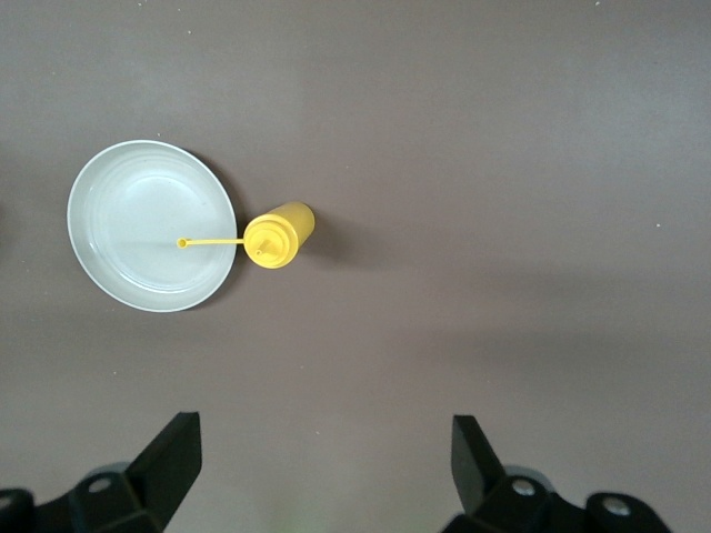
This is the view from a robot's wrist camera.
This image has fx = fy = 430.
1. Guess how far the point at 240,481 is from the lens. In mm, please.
Depth: 592 millimeters.
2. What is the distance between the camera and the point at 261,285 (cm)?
The camera is 52.6 centimeters from the point at 261,285.
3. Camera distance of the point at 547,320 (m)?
The point at 547,320 sits about 0.518 meters away.
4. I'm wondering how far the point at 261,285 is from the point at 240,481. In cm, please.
About 28.6 centimeters, straight-line.
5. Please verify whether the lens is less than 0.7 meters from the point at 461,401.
Yes
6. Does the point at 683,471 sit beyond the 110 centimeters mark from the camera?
No
